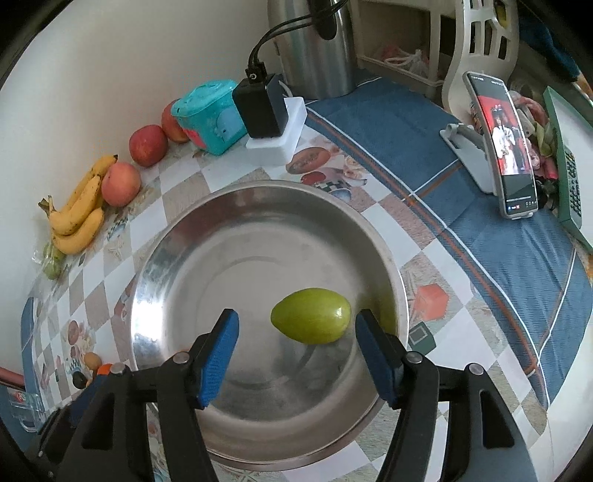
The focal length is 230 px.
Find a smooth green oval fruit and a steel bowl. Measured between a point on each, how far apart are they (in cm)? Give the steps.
Smooth green oval fruit: at (311, 315), depth ≈ 13.9 cm
Steel bowl: at (291, 402), depth ≈ 14.6 cm
Gap in the image plane ≈ 7.5 cm
Depth gap = 14.6 - 13.9 = 0.7 cm
Total distance = √(gap in the image plane² + depth gap²) = √(7.5² + 0.7²) = 7.5 cm
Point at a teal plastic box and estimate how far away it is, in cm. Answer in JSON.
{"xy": [208, 116], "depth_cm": 22.1}
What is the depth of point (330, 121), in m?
0.264
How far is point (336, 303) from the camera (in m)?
0.145
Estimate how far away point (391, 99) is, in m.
0.272
